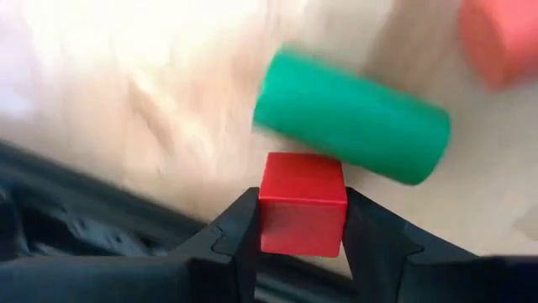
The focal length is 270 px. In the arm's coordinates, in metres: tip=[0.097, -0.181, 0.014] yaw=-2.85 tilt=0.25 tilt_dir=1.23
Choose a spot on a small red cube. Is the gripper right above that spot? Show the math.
Small red cube: at (303, 214)
Spot straight below the gripper: (296, 201)
Gap right in the picture: about 0.004 m
Gap up in the picture: about 0.009 m (measured parallel to the ground, though from here the point appears below the landing spot)
Picture right, in the arm's axes = (cos(yaw), sin(yaw)) = (cos(-2.85), sin(-2.85)) = (-0.958, -0.287)
Picture up, in the arm's axes = (-sin(yaw), cos(yaw)) = (0.287, -0.958)
Move = gap right * picture right + gap up * picture up = 0.004 * (-0.958, -0.287) + 0.009 * (0.287, -0.958) = (-0.001, -0.010) m
Goal = tip + move = (0.097, -0.181) + (-0.001, -0.010) = (0.096, -0.191) m
Distance to move = sqrt((-0.001)^2 + (-0.010)^2) = 0.010 m
Lined up (within 0.02 m)? 0.010 < 0.02, so yes
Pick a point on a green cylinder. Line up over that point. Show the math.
Green cylinder: at (353, 126)
Spot straight below the gripper: (296, 201)
Gap right in the picture: about 0.016 m
Gap up in the picture: about 0.037 m
Picture right, in the arm's axes = (cos(yaw), sin(yaw)) = (cos(-2.85), sin(-2.85)) = (-0.958, -0.287)
Picture up, in the arm's axes = (-sin(yaw), cos(yaw)) = (0.287, -0.958)
Move = gap right * picture right + gap up * picture up = 0.016 * (-0.958, -0.287) + 0.037 * (0.287, -0.958) = (-0.005, -0.040) m
Goal = tip + move = (0.097, -0.181) + (-0.005, -0.040) = (0.092, -0.221) m
Distance to move = sqrt((-0.005)^2 + (-0.040)^2) = 0.040 m
Lined up already (within 0.02 m)? 0.040 >= 0.02, so no
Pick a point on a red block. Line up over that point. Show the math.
Red block: at (500, 38)
Spot straight below the gripper: (296, 201)
Gap right in the picture: about 0.052 m
Gap up in the picture: about 0.062 m
Picture right, in the arm's axes = (cos(yaw), sin(yaw)) = (cos(-2.85), sin(-2.85)) = (-0.958, -0.287)
Picture up, in the arm's axes = (-sin(yaw), cos(yaw)) = (0.287, -0.958)
Move = gap right * picture right + gap up * picture up = 0.052 * (-0.958, -0.287) + 0.062 * (0.287, -0.958) = (-0.032, -0.074) m
Goal = tip + move = (0.097, -0.181) + (-0.032, -0.074) = (0.065, -0.255) m
Distance to move = sqrt((-0.032)^2 + (-0.074)^2) = 0.081 m
Lined up already (within 0.02 m)? 0.081 >= 0.02, so no
